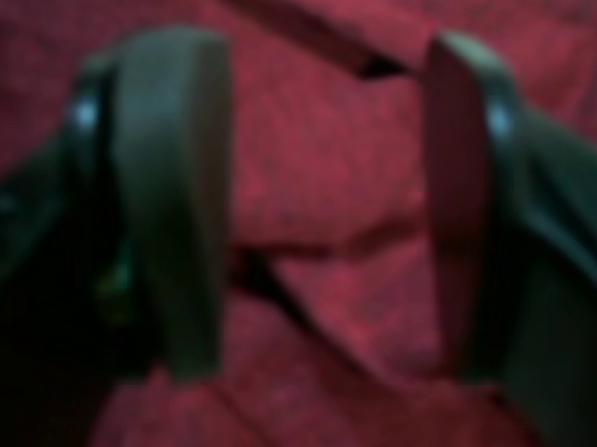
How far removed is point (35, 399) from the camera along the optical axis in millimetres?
82

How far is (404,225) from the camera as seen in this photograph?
0.162 meters

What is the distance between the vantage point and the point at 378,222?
0.160 m

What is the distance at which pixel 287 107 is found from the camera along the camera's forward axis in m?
0.161

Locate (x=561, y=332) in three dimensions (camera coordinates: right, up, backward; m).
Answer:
(0.026, -0.011, -0.082)

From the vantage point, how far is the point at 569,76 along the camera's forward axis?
0.170 meters

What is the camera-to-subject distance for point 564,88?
0.558 ft

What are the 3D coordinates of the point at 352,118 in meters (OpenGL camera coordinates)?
(0.011, 0.021, -0.163)

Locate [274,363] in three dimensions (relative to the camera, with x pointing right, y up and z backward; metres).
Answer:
(-0.005, -0.028, -0.173)

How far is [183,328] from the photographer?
9.3cm

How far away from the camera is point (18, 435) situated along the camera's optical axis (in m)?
0.079

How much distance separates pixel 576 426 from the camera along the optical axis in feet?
0.266
